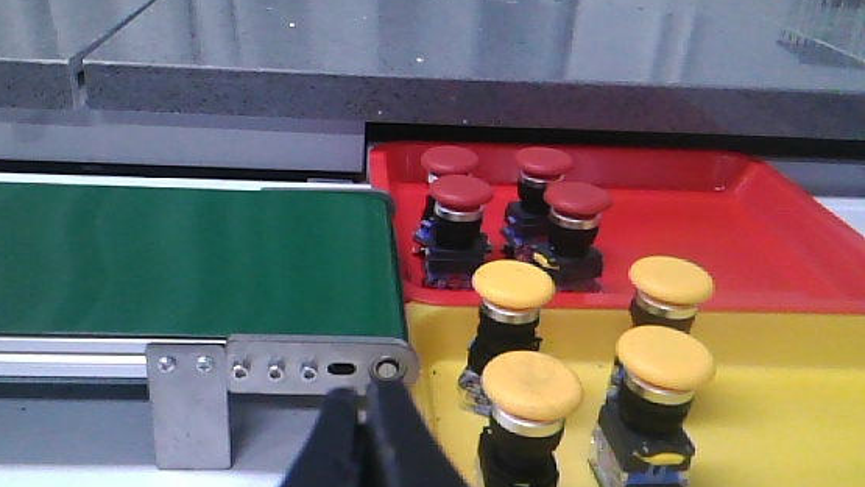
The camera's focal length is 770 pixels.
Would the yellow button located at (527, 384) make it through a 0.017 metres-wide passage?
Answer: No
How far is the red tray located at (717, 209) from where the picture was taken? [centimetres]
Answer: Around 61.5 centimetres
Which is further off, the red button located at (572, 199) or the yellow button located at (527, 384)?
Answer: The red button
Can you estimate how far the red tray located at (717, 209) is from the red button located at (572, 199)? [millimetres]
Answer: Around 236 millimetres
